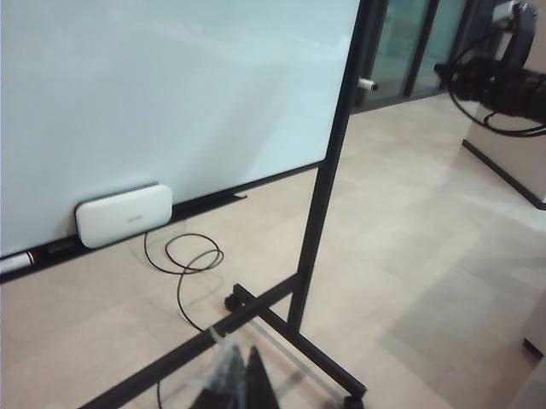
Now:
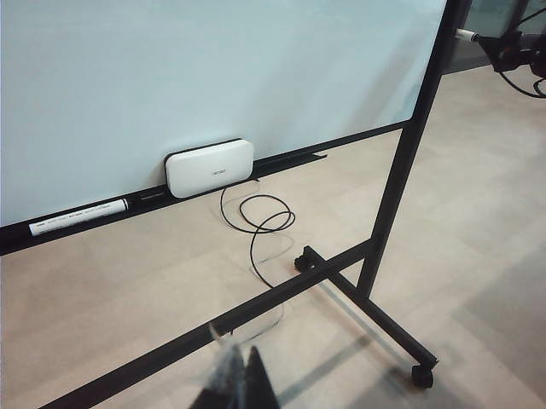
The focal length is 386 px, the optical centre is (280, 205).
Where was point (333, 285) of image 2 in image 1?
[264, 322]
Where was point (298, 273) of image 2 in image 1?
[228, 312]
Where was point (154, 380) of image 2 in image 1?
out of view
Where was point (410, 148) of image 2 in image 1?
[326, 186]
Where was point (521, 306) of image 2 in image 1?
[438, 326]
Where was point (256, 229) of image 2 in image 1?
[183, 270]
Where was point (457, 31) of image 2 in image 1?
[359, 81]
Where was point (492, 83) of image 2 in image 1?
[400, 120]
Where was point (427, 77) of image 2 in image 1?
[336, 123]
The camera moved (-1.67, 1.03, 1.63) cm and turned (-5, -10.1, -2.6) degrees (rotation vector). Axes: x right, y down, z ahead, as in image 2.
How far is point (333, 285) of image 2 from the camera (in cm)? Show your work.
In image 1: (264, 322)
Lens distortion: small
Corrected for the turn = (264, 322) rotated by (5, 10.1, 2.6) degrees = (328, 287)
Parallax in x = 328 - 333 = -5 px, too small to triangulate
Depth ≈ 133.5 cm
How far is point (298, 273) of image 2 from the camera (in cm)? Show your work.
In image 1: (228, 312)
Lens distortion: small
Corrected for the turn = (228, 312) rotated by (5, 10.1, 2.6) degrees = (293, 275)
Parallax in x = 293 - 298 = -5 px, too small to triangulate
Depth ≈ 136.6 cm
